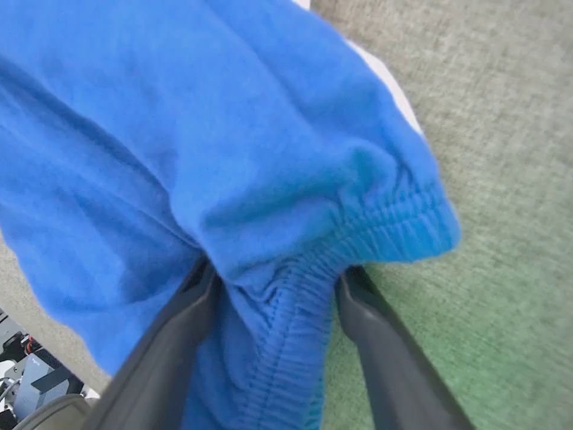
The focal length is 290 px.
> How far into the scene is the spot at pixel (374, 333), counting from the camera? Give it in centimeters.
7.0cm
> Looking at this photo, what's the depth of the spot at pixel (233, 259)? Give it in centimeters.
8.3cm
> Depth-wise, the spot at pixel (418, 401) or the spot at pixel (484, 326): which comes first?
The spot at pixel (418, 401)
> Tell me how far into the scene the spot at pixel (88, 191) sits, measured from the camera. Give it in centimeters.
10.3cm
> What's the length of the vector from the spot at pixel (418, 401) to the spot at pixel (108, 219)? Give it in centimeters.
10.5cm
> From the camera, how far is the spot at pixel (108, 219)? Give it in centimeters.
10.2cm
